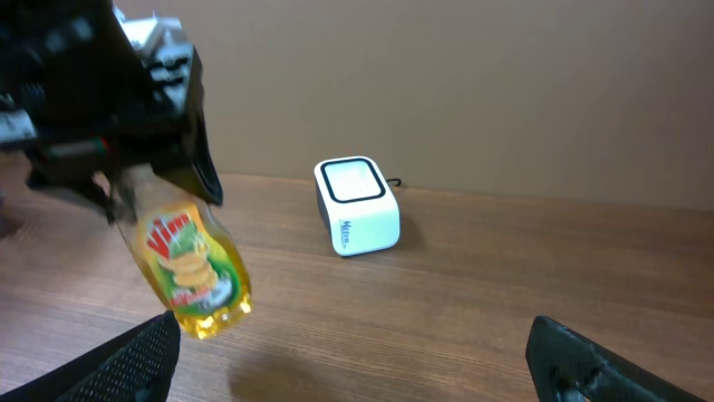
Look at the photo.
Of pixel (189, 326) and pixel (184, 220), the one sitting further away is pixel (189, 326).
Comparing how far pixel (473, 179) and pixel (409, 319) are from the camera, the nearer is pixel (409, 319).
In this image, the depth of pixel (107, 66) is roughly 15 cm.
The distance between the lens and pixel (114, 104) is 16 cm.
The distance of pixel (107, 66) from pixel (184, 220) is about 10 cm.
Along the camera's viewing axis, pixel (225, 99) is 66 cm out.
